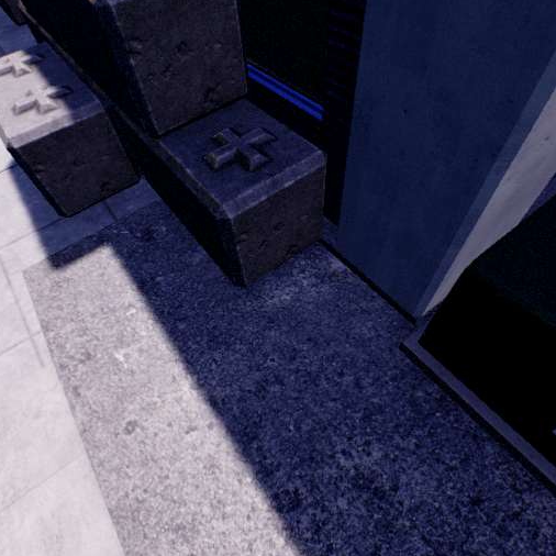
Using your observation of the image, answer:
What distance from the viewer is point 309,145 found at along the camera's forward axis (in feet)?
8.64

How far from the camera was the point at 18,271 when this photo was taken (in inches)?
140

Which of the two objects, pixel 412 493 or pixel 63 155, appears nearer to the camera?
pixel 412 493

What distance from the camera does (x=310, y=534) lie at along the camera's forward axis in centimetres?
222

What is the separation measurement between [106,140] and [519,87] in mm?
3406

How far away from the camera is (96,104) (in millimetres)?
3227

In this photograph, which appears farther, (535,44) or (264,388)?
(264,388)

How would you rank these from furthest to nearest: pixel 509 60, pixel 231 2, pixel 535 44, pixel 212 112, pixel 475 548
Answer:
pixel 212 112 → pixel 231 2 → pixel 475 548 → pixel 509 60 → pixel 535 44

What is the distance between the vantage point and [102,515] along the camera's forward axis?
7.86ft

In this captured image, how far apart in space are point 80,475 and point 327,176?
3.13 meters

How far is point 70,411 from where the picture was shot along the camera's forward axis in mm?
2810

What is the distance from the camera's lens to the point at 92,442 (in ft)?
8.45

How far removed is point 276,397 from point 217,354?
2.00 feet

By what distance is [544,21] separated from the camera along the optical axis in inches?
50.5

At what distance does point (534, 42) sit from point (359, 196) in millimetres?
1362

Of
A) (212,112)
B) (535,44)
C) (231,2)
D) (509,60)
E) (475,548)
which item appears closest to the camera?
(535,44)

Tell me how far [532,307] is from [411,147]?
3.39 feet

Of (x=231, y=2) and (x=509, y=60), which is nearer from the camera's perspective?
(x=509, y=60)

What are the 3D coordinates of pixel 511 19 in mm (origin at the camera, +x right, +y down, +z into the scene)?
(859, -957, 1351)

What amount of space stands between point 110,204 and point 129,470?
2.87m

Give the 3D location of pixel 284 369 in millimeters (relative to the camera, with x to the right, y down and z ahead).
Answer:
(41, 735, 2826)

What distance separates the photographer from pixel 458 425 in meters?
2.54

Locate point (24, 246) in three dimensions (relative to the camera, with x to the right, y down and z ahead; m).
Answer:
(-2.79, -0.34, 3.71)
